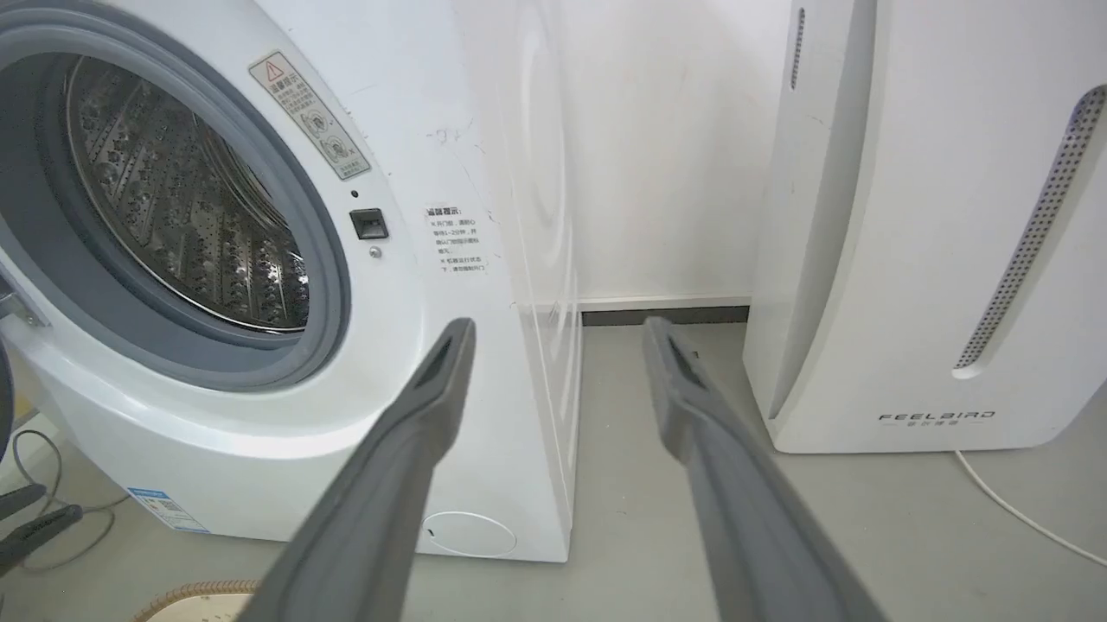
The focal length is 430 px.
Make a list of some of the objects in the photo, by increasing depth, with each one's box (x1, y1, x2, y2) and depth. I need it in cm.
1. white air purifier: [744, 0, 1107, 453], 41.7 cm
2. white washing machine: [0, 0, 580, 562], 64.3 cm

